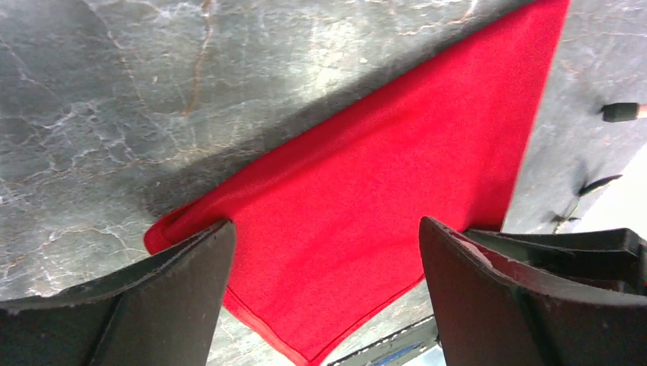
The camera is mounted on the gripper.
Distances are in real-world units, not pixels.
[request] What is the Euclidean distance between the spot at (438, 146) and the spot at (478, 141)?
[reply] Looks like 3.6 cm.
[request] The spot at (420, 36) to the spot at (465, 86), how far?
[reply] About 4.2 cm.
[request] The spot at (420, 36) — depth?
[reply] 14.9 cm.
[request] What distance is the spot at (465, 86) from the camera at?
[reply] That's 17.3 cm.
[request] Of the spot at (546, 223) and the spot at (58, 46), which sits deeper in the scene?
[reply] That's the spot at (546, 223).
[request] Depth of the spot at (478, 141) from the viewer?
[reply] It's about 21.3 cm away.
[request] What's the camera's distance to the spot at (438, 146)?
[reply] Roughly 19.6 cm.
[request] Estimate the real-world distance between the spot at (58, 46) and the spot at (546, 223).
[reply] Just about 58.7 cm.
